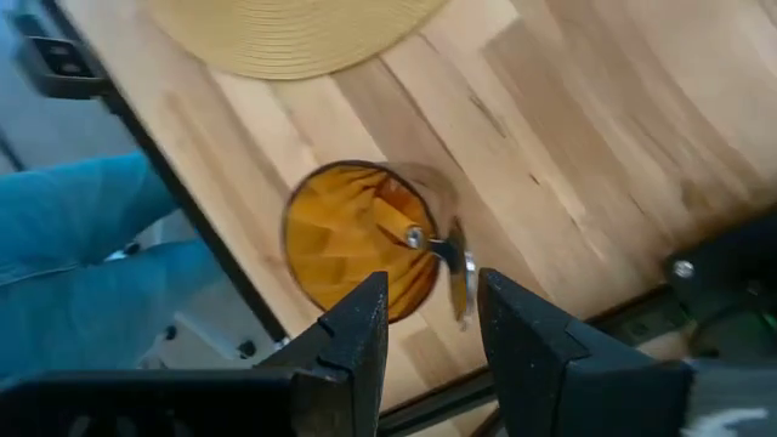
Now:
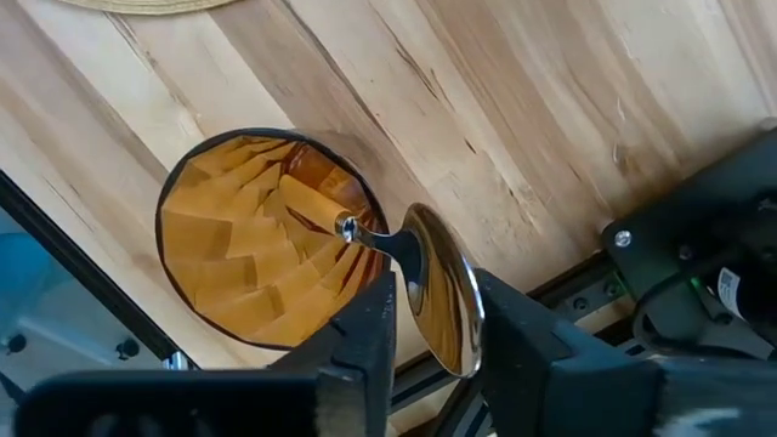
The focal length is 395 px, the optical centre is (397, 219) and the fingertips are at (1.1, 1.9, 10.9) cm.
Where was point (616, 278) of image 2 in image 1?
[678, 309]
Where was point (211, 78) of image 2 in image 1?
[328, 123]
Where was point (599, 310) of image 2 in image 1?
[659, 337]
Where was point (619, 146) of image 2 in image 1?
[683, 180]
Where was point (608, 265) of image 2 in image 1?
[671, 295]
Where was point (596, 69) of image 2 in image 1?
[656, 111]
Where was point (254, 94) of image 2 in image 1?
[359, 135]
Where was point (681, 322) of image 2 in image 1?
[751, 356]
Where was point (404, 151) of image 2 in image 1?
[476, 181]
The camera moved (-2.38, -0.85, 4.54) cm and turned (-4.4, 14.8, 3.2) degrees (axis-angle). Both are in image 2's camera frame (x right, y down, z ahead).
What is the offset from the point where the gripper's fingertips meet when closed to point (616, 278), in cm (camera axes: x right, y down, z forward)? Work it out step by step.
Same point in image 1: (678, 309)
Lens distortion: small
With the camera's turn undone = (678, 309) rotated by (4.4, -14.8, -3.2) degrees = (546, 257)
Disparity in x = 546 - 616 = -70 px
Pixels from centre = 546 - 397 = 149 px
Depth = (focal length * move right - pixels from centre * move ahead) / disparity = (395 * (-2.38) - 149 * 4.54) / (-70) = (-940.1 - 676.46) / (-70) = -1616.56 / (-70) = 23.1 cm
Right of the camera = (x - centre x) * depth / focal length = (616 - 397) * 23.1 / 395 = 12.8 cm
Down from the camera = (y - centre y) * depth / focal length = (278 - 219) * 23.1 / 395 = 3.5 cm
Offset = (right, down, depth) - fingertips = (12.8, 3.5, 23.1) - (1.1, 1.9, 10.9) = (11.7, 1.6, 12.2) cm
Would closing now pinch that exact spot? no
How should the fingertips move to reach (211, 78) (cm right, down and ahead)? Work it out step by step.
Same point in image 1: (328, 123)
Lens distortion: small, but the parallax is too slight for a reliable depth
Depth: about 23.9 cm
Right of the camera: about -11.3 cm
Down from the camera: about -8.7 cm
Offset = (right, down, depth) - fingertips = (-11.3, -8.7, 23.9) - (1.1, 1.9, 10.9) = (-12.4, -10.6, 13.0) cm
Would closing now pinch that exact spot? no
